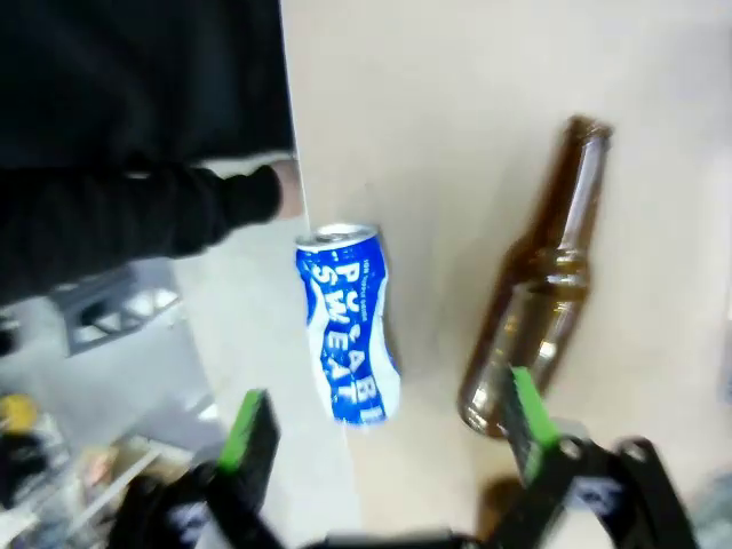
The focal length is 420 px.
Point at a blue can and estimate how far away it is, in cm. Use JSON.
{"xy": [341, 263], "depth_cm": 23.4}
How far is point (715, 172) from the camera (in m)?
0.187
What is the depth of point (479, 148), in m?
0.235
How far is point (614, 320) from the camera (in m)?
0.236
